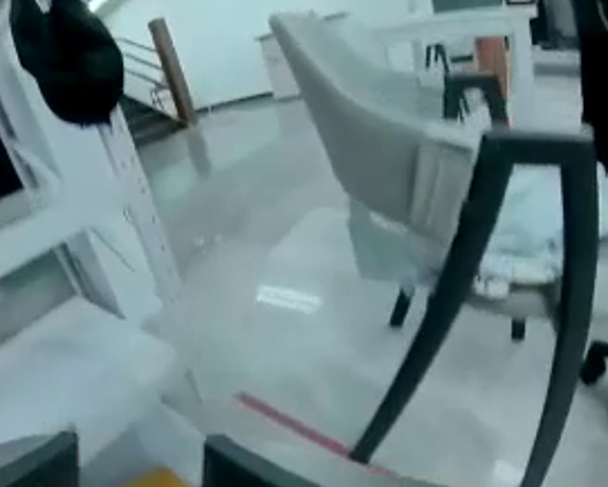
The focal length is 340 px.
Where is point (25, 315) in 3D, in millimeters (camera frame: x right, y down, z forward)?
(-882, 238, 828)

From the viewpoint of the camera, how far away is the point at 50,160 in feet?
2.463

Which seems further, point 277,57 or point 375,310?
point 277,57

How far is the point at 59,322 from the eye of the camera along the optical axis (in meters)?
0.850

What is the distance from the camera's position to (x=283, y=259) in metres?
1.413

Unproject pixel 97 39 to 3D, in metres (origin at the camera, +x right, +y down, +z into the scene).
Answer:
(-0.269, -0.314, 0.395)

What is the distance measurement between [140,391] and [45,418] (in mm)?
234

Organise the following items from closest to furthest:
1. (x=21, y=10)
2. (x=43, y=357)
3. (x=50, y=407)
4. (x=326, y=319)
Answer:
(x=21, y=10) → (x=50, y=407) → (x=43, y=357) → (x=326, y=319)

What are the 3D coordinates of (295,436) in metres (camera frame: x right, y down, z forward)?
(0.007, 0.429, 0.728)

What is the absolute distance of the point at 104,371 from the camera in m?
0.665

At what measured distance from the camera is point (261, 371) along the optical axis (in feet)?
2.961

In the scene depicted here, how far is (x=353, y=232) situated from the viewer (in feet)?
1.900

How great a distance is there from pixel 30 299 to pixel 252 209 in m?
1.245

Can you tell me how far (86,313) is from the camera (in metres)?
0.883

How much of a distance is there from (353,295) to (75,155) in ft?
3.210

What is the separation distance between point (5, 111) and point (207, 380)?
0.990 meters

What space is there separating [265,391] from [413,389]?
1.431 feet

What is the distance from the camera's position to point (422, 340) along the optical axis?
0.478m

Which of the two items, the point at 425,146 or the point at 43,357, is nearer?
the point at 425,146

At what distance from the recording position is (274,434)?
732 millimetres

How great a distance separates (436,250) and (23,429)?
0.836m

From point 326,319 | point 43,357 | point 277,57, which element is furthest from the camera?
point 277,57

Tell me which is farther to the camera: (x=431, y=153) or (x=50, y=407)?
(x=50, y=407)
